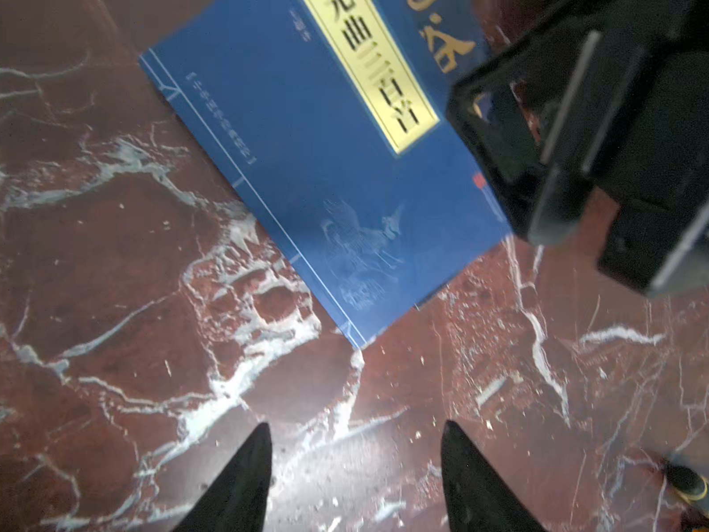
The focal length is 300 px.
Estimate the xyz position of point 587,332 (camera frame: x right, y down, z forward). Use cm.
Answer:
(21.6, 5.8, 27.5)

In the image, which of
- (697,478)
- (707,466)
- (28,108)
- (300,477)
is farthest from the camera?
(707,466)

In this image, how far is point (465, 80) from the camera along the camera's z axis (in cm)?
12.3

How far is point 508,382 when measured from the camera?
244 millimetres

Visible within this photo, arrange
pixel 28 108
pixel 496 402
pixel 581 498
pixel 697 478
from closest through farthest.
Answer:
pixel 28 108 → pixel 496 402 → pixel 581 498 → pixel 697 478

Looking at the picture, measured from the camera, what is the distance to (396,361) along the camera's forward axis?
21.0 cm

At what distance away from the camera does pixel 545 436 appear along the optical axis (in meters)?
0.260

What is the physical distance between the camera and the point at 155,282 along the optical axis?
162 millimetres

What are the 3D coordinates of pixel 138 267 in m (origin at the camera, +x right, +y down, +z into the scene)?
(-0.115, 0.001, 0.159)

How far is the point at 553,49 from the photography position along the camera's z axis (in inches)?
3.39

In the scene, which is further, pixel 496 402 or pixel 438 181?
pixel 496 402

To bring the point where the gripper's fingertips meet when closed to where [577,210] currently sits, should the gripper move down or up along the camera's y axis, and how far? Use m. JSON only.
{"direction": "up", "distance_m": 0.065}

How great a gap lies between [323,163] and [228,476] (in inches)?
5.37

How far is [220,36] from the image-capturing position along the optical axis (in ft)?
0.482

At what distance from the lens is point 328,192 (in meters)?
0.168

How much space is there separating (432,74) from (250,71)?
9.8 cm

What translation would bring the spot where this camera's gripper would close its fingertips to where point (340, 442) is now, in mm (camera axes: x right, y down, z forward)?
(-10, 59, 102)

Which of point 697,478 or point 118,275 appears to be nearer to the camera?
point 118,275

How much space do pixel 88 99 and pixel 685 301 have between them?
54.2cm

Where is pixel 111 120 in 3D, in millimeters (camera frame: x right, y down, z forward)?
(-126, -70, 154)

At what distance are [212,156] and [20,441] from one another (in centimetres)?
16.0

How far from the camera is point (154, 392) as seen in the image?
0.534 feet

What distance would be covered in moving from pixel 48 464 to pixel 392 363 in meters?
0.191

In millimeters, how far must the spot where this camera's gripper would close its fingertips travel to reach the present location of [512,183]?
91

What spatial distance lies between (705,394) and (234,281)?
1.711 feet

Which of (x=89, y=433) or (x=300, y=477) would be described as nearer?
(x=89, y=433)

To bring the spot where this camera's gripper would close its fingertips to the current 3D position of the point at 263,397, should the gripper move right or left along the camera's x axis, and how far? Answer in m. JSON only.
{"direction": "left", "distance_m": 0.056}
